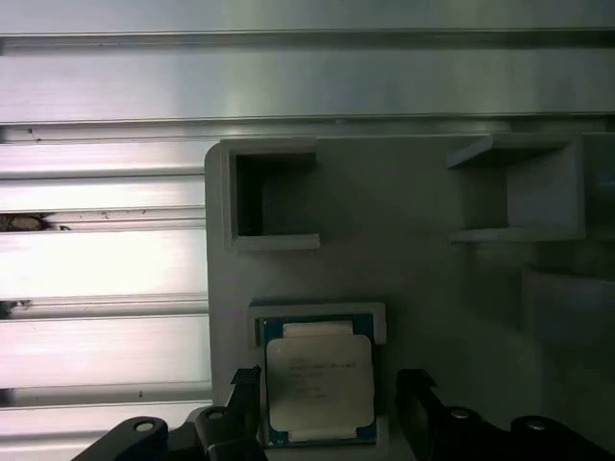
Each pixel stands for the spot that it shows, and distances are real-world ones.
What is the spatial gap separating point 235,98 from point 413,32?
0.088 meters

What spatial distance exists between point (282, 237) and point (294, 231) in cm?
3.8

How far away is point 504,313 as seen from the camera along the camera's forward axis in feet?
0.560

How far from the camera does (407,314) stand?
16.9 cm

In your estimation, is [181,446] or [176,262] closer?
[181,446]

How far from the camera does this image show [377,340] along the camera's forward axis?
0.513 ft

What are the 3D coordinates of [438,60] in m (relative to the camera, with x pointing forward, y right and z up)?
(0.175, 0.061, 0.081)

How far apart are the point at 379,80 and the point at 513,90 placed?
6.4 cm

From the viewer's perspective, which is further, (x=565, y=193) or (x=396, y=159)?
(x=396, y=159)

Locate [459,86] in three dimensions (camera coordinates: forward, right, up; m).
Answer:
(0.175, 0.071, 0.069)

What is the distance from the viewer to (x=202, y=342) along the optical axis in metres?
0.172

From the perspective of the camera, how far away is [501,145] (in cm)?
13.3

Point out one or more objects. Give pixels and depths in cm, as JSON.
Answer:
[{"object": "grey plastic tray", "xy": [423, 279], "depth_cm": 16.9}, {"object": "cpu", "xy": [317, 383], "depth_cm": 15.3}]

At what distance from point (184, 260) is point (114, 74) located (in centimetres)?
9.0

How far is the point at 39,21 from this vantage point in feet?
0.557

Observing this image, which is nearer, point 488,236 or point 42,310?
point 488,236

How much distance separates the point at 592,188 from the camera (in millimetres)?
171

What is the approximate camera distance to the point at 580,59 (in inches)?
6.96
